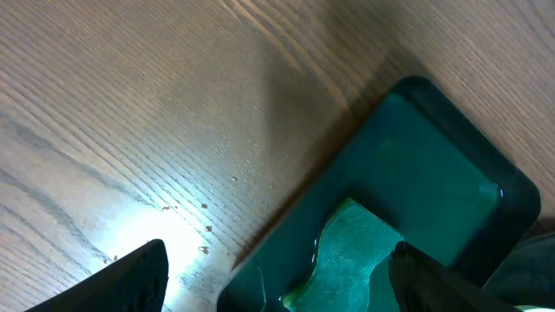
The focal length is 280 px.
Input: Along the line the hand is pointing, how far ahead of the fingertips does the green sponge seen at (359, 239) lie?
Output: 12.3 cm
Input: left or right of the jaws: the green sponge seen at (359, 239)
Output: right
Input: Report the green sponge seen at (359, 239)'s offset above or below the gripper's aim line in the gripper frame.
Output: 10.6 cm down
